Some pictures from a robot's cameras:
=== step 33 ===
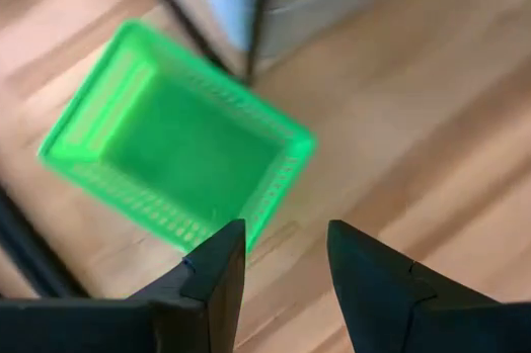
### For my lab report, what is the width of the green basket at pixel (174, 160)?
15.5 cm

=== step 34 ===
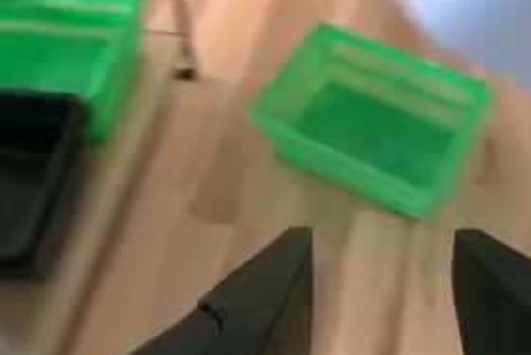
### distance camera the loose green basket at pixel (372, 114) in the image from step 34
51.4 cm

